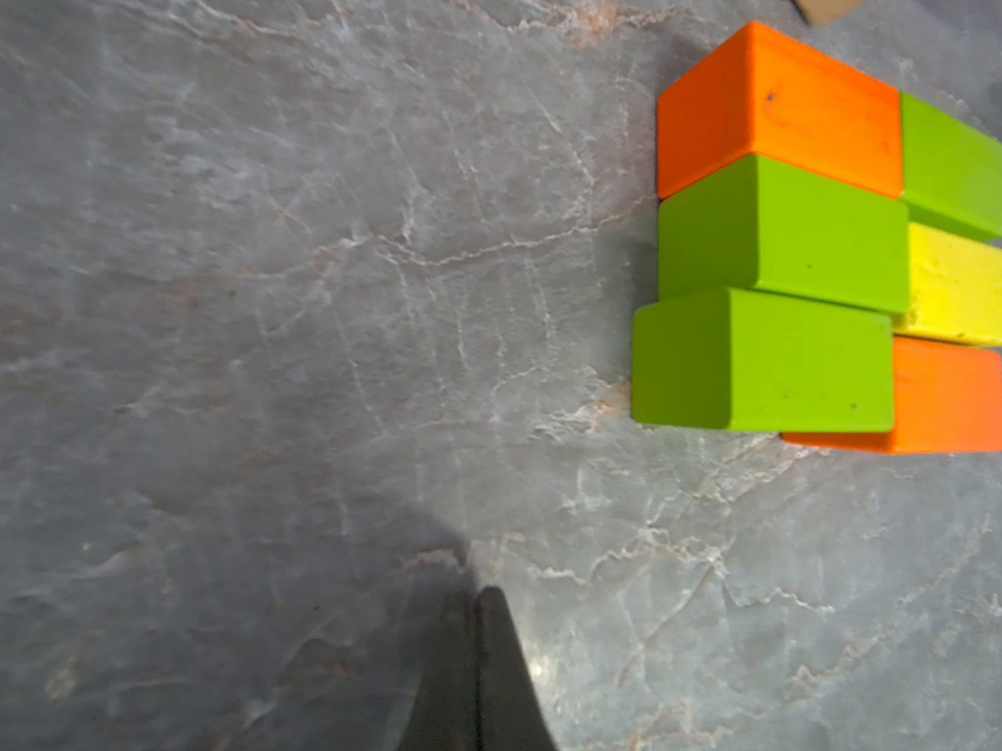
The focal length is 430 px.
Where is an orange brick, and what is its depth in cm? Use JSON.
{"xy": [769, 98], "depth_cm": 10.0}
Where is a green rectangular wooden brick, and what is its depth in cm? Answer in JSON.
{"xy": [956, 180], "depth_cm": 12.8}
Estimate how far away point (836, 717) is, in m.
0.14
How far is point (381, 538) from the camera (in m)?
0.09
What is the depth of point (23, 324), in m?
0.07
